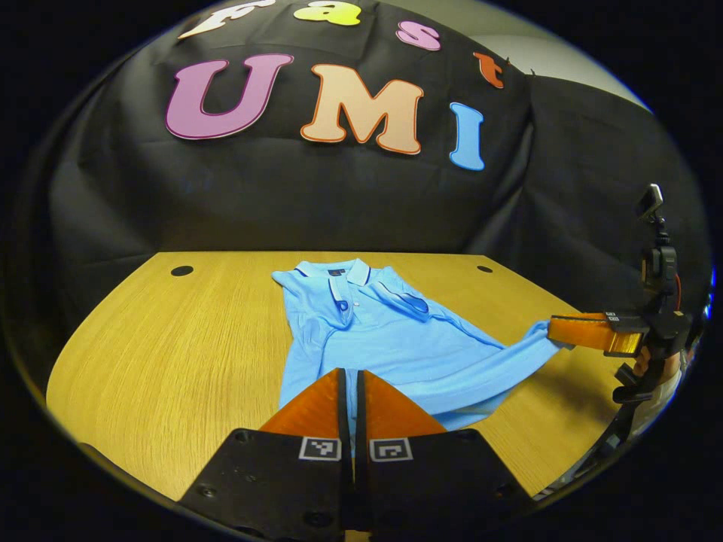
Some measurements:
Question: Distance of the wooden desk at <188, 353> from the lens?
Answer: 0.225 metres, roughly.

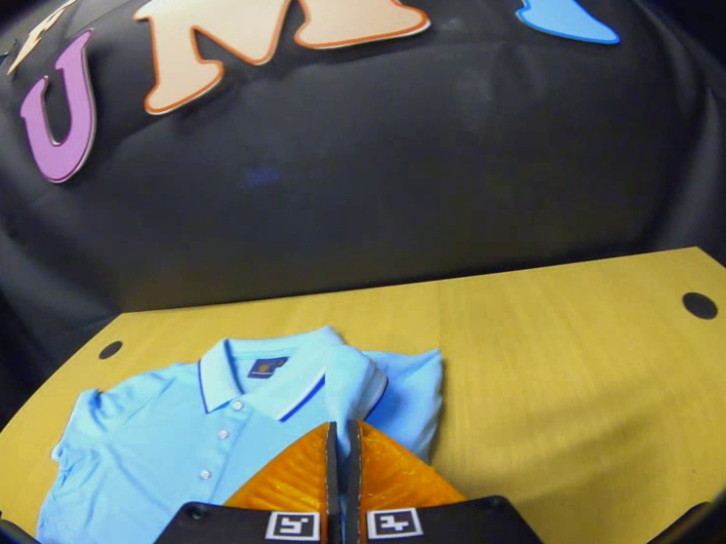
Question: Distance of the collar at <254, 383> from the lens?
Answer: 0.280 metres, roughly.

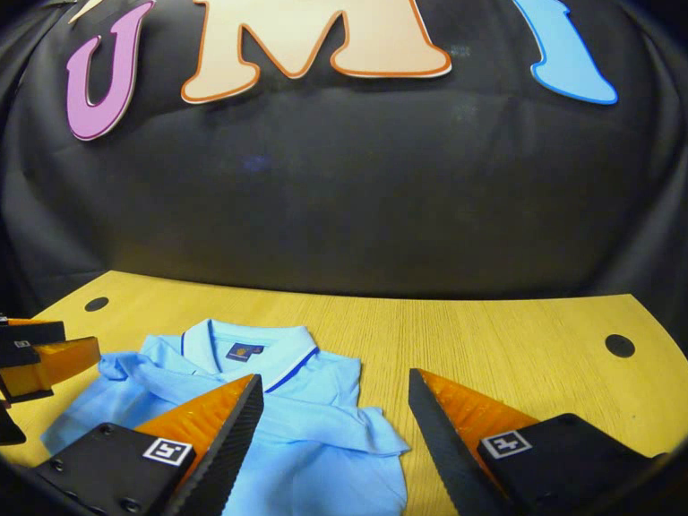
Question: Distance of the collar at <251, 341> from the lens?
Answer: 0.328 metres, roughly.

